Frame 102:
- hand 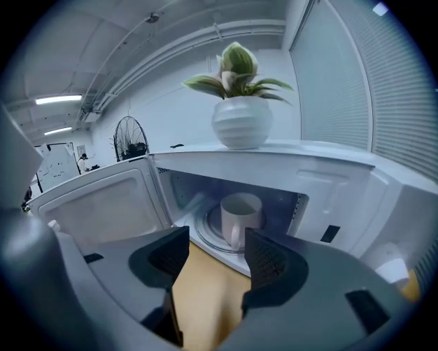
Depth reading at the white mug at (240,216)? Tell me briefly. It's 6.6 inches away.
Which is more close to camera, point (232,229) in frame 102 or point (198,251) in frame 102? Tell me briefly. Point (232,229) in frame 102, it seems.
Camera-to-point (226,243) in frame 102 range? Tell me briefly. The camera is 8.6 inches from point (226,243) in frame 102.
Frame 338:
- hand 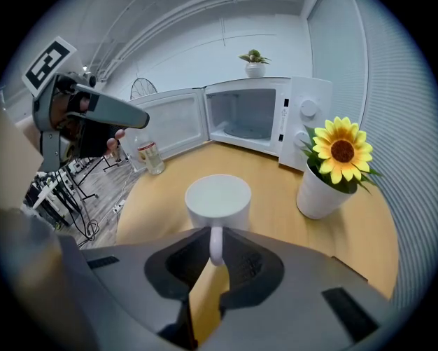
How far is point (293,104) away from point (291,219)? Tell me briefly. About 10.3 inches, straight-line.
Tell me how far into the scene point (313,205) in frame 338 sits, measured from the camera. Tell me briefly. 6.0 inches.
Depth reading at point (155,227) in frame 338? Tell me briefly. It's roughly 7.5 inches from the lens.
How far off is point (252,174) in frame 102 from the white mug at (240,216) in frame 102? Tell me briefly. Close to 4.0 inches.
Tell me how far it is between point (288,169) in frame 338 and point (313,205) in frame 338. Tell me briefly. I'd say 6.8 inches.
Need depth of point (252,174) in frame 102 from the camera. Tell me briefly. The depth is 3.7 inches.
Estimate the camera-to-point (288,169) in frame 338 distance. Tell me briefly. Estimated at 11.8 inches.
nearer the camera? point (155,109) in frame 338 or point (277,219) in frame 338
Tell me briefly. Point (277,219) in frame 338 is nearer the lens.
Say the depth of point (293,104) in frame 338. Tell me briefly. It's 7.6 inches away.
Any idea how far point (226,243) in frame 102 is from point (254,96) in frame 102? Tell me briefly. Approximately 10.4 inches.
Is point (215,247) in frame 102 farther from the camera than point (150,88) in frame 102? no
